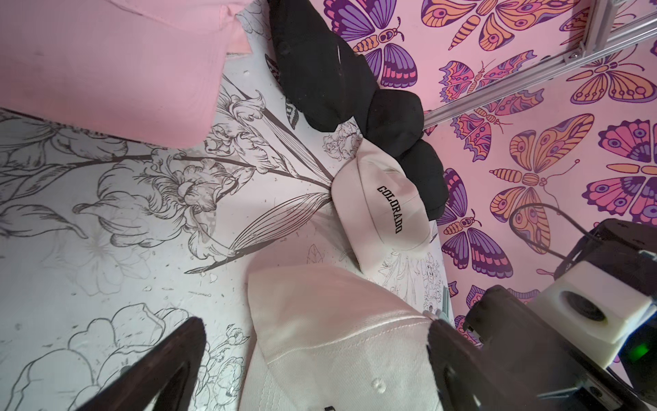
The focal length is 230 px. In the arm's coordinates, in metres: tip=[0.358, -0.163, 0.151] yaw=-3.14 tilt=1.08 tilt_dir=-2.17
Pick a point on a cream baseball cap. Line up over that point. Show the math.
Cream baseball cap: pixel (379, 206)
Where the gripper would land: (189, 312)
Gap right in the image ≈ 0.269 m
Gap up in the image ≈ 0.143 m
Image right, in the arm's axes = (cos(yaw), sin(yaw)) = (cos(-3.14), sin(-3.14)) = (-1.000, -0.002)
Image up, in the arm's axes = (-sin(yaw), cos(yaw)) = (0.002, -1.000)
Move = gap right × image right + gap up × image up = 0.269 × (-1.000, -0.002) + 0.143 × (0.002, -1.000) = (-0.269, -0.144) m
New position = tip + move = (0.358, -0.163) + (-0.269, -0.144) = (0.089, -0.307) m
Length of the move = √((-0.269)² + (-0.144)²) = 0.305 m
Lined up already (within 0.02 m)? 0.305 ≥ 0.02, so no
